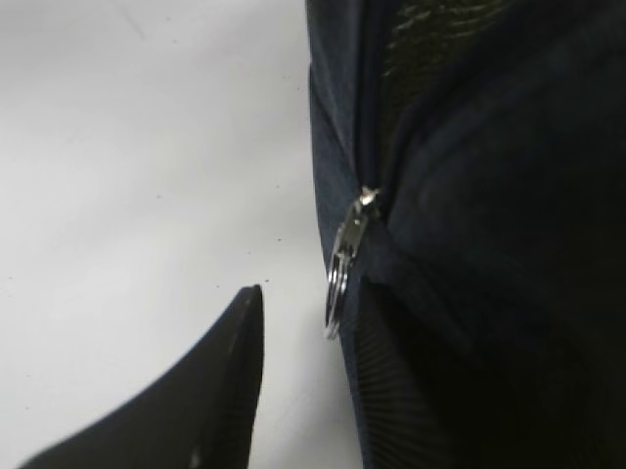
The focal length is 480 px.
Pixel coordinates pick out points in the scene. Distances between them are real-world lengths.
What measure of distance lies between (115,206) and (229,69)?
0.092 metres

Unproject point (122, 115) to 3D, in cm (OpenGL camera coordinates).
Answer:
(-9.7, 5.1, -24.4)

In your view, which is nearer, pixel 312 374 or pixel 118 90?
pixel 312 374

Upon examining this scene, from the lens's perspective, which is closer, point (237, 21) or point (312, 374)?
point (312, 374)

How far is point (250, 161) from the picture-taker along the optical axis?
0.230m

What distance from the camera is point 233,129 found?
238mm

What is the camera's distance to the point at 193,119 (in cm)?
24.2

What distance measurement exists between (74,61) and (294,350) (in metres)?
0.196

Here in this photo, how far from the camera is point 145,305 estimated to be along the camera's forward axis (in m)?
0.202

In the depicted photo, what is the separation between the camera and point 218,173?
0.747 feet

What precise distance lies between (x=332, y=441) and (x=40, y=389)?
0.115 meters

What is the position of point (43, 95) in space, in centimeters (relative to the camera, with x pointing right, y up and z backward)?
(-14.1, 6.3, -25.1)

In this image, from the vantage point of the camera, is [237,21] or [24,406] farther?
[237,21]

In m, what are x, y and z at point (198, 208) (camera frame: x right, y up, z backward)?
(-0.054, 0.004, -0.220)

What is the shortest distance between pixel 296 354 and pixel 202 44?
0.570 ft

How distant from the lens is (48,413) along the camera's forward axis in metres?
0.185

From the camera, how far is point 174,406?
0.070 meters

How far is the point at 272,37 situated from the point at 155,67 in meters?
0.065

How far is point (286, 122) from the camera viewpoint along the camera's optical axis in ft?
0.782

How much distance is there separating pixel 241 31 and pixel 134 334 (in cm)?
16.8

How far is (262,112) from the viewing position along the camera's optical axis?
0.792 feet
